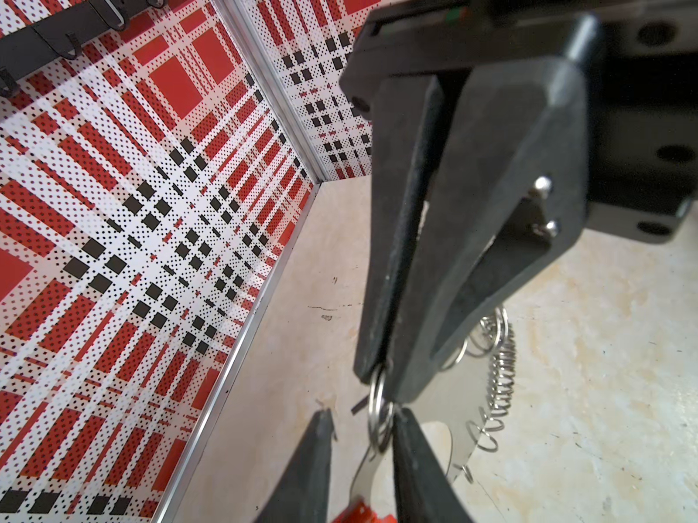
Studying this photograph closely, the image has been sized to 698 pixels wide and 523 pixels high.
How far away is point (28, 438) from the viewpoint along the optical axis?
1.181 feet

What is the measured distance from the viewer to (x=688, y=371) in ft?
0.99

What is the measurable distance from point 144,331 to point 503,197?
554 millimetres

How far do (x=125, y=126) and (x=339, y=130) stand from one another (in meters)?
0.44

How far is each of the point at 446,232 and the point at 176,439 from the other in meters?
0.62

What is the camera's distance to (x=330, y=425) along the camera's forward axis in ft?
0.30

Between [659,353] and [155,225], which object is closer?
[659,353]

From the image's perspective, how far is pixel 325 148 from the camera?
2.610ft

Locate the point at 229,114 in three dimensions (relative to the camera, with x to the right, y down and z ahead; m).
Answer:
(-0.240, -0.279, 0.606)

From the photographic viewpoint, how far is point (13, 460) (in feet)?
1.15

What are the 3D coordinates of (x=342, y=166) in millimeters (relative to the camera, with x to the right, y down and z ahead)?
(-14, -250, 825)

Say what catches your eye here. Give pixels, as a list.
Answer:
- small silver ring [372, 408]

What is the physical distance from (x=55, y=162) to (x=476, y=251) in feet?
1.67

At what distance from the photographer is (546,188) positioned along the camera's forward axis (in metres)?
0.07

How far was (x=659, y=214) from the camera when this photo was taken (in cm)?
7.5

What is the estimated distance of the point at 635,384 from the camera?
12.28 inches

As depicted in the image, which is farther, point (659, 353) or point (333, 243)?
point (333, 243)

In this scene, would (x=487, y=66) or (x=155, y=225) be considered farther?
(x=155, y=225)
